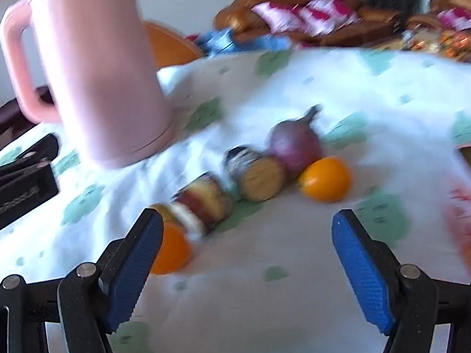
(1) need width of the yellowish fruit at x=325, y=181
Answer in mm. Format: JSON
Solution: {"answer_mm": 37}
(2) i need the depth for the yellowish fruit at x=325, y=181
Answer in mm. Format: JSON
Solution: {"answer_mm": 204}
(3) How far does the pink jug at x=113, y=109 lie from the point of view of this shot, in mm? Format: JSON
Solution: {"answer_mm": 282}
